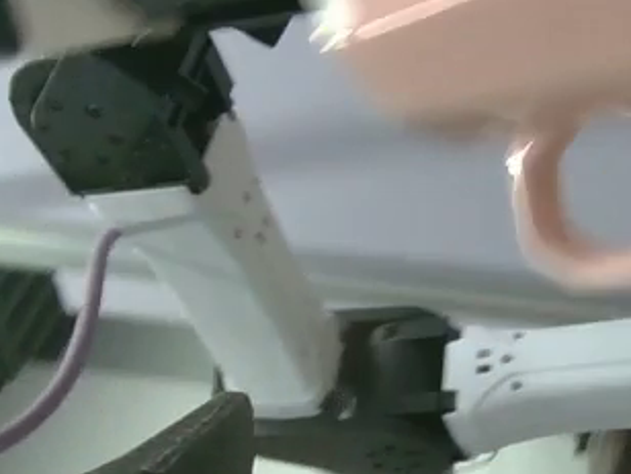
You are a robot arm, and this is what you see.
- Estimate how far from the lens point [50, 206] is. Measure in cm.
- Approximately 85.8 centimetres.
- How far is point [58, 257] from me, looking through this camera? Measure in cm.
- Approximately 86.6 centimetres.
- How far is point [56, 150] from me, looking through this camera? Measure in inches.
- Approximately 13.2 inches.
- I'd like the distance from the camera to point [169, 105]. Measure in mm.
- Approximately 317 millimetres.
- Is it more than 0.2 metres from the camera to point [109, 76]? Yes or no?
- Yes.
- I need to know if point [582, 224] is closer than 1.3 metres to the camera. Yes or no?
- Yes.
